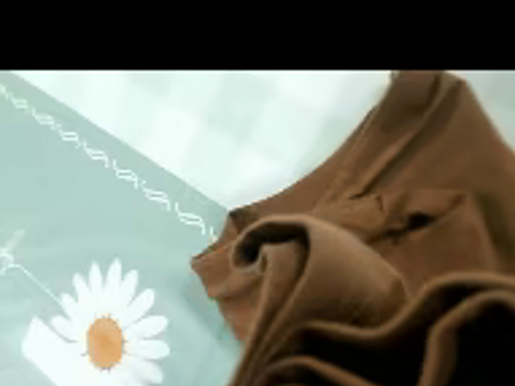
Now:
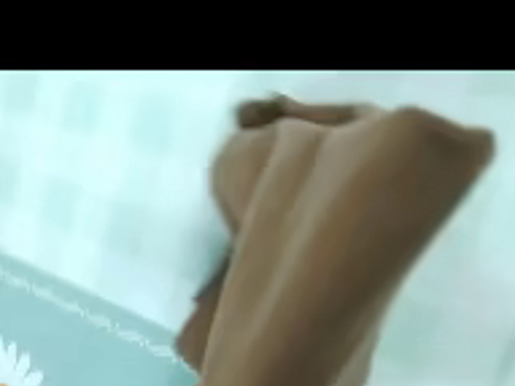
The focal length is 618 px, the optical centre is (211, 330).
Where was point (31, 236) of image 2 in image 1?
[187, 132]
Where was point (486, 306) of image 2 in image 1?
out of view
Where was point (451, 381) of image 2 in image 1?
out of view
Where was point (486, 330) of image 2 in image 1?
out of view
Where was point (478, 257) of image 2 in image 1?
out of view
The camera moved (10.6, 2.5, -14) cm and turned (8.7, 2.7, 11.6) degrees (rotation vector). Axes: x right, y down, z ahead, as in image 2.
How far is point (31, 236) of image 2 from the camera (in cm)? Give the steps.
Same point in image 1: (187, 132)
Lens distortion: small
With the camera's turn undone = (187, 132) rotated by (-8.7, -2.7, -11.6) degrees = (130, 242)
Shift in x = 130 - 31 = 99 px
Pixels from centre = 130 - 211 = -81 px
Depth = (focal length × move right - pixels from centre × move ahead) / shift = (618 × 10.6 - (-81) × (-14)) / 99 = (6550.8 - 1134) / 99 = 5416.8 / 99 = 54.7 cm
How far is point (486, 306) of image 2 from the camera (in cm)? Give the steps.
Same point in image 1: out of view, so can't triangulate
Estimated depth ≈ 35.5 cm
